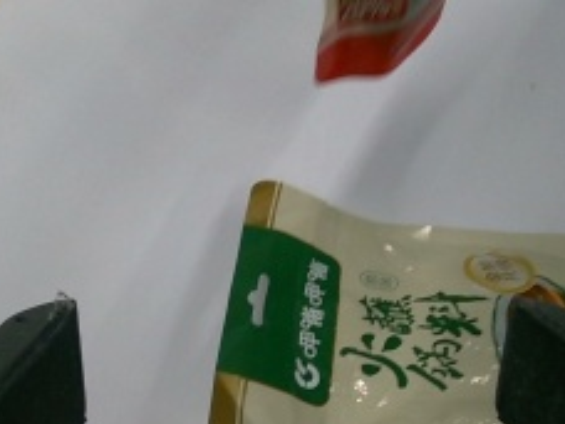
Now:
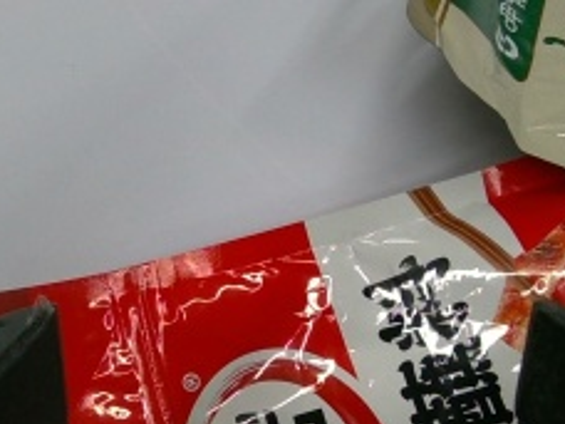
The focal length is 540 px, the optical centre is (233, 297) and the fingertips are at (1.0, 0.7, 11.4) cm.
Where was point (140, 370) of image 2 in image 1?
out of view
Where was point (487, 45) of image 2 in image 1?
[287, 399]
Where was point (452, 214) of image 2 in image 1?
out of view
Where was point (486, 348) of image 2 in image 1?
out of view
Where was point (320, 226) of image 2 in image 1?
out of view
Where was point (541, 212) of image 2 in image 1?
out of view
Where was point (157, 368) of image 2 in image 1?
out of view
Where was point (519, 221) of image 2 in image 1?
out of view
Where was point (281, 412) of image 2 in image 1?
out of view
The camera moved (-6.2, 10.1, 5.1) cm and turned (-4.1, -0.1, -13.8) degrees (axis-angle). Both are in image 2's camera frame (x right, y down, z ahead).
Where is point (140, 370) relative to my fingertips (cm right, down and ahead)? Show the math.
Same point in image 1: out of view, so can't triangulate
Depth ~ 16.0 cm
Right of the camera = (x - centre x) * depth / focal length = (140 - 233) * 16.0 / 540 = -2.8 cm
Down from the camera = (y - centre y) * depth / focal length = (370 - 297) * 16.0 / 540 = 2.2 cm
Offset = (right, down, depth) - fingertips = (-2.8, 2.2, 16.0) - (1.0, 0.7, 11.4) = (-3.8, 1.5, 4.6) cm
Would the fingertips close on that exact spot? no
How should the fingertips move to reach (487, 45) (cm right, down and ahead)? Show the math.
Same point in image 1: (287, 399)
Lens distortion: small
With the camera's turn undone = (287, 399) rotated by (4.1, 0.1, 13.8) degrees = (266, 370)
Parallax in y = 370 - 45 = 325 px
Pixels from centre = 370 - 297 = 73 px
Depth = (focal length * move down - pixels from centre * move ahead) / parallax = (540 * 10.1 - 73 * 5.1) / 325 = (5454 - 372.3) / 325 = 5081.7 / 325 = 15.6 cm
Right of the camera = (x - centre x) * depth / focal length = (487 - 233) * 15.6 / 540 = 7.3 cm
Down from the camera = (y - centre y) * depth / focal length = (45 - 297) * 15.6 / 540 = -7.3 cm
Offset = (right, down, depth) - fingertips = (7.3, -7.3, 15.6) - (1.0, 0.7, 11.4) = (6.3, -8.0, 4.2) cm
Would the fingertips close on that exact spot? no
